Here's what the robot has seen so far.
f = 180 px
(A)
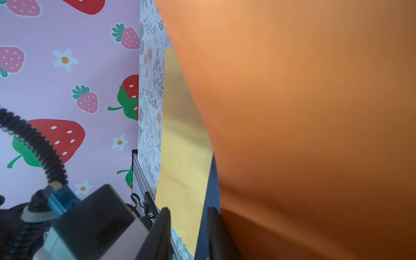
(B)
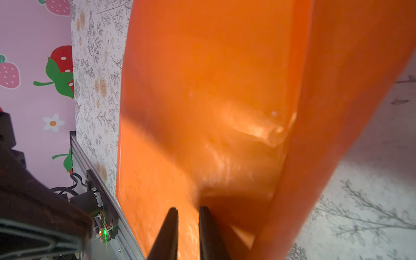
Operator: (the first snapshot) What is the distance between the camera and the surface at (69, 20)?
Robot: about 44.7 centimeters
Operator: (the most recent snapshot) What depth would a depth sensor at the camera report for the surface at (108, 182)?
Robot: about 41.2 centimeters
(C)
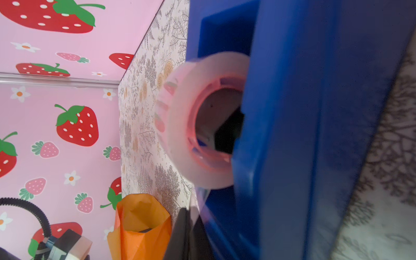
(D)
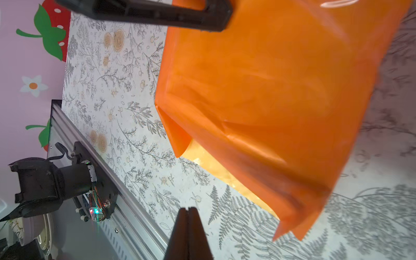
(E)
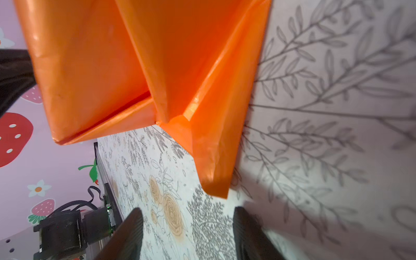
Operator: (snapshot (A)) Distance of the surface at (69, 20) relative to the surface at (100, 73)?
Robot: about 15.5 centimeters
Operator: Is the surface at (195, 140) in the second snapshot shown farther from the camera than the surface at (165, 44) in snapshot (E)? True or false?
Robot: true
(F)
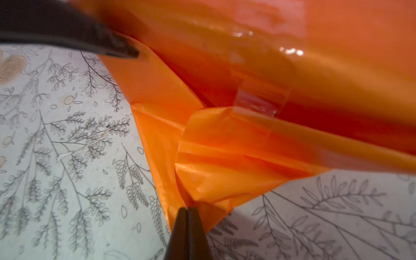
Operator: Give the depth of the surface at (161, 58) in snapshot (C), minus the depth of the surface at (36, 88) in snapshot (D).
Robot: -16.2 centimeters
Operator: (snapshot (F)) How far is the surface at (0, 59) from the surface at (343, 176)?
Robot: about 33.3 centimeters
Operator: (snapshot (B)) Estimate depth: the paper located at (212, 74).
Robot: about 7.9 centimeters
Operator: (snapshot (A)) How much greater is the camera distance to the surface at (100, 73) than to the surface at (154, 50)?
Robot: about 12.6 centimeters
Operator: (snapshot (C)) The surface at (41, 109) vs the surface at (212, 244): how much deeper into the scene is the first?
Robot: about 59.1 centimeters
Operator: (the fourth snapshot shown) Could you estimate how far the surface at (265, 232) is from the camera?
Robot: about 19.6 centimeters
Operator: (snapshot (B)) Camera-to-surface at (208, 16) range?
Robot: about 7.6 centimeters
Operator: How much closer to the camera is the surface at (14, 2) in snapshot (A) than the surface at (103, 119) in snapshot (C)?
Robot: 44.3 centimeters
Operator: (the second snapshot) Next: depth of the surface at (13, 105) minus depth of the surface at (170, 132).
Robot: about 35.7 centimeters
